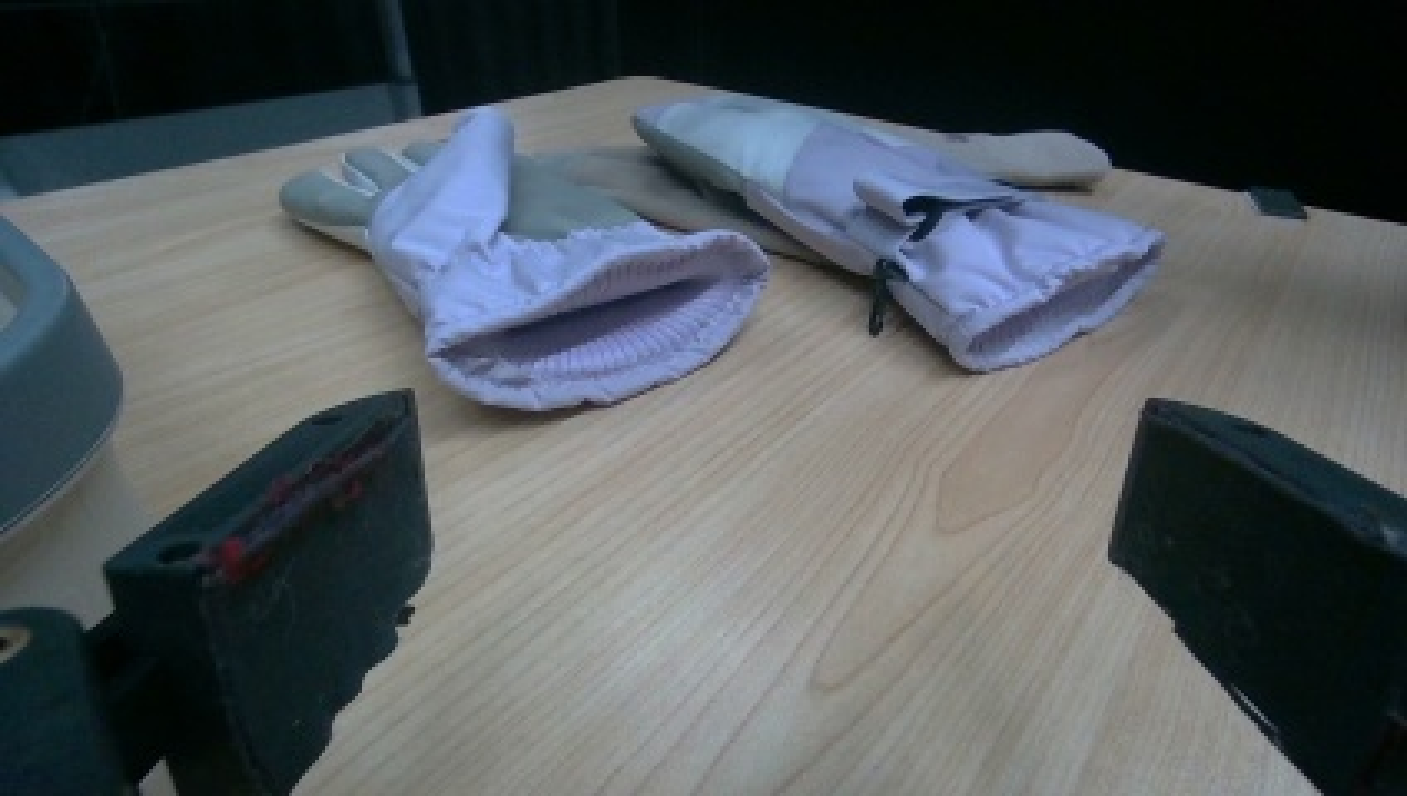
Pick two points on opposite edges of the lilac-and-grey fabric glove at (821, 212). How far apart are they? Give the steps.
True size ≈ 21.4 cm
Opposite edges: (660, 155), (1110, 316)
Size in the image = √((1110 − 660)² + (316 − 155)²) = 478 px
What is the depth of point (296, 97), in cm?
85.2
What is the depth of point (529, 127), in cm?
50.5
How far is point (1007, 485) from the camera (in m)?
0.200
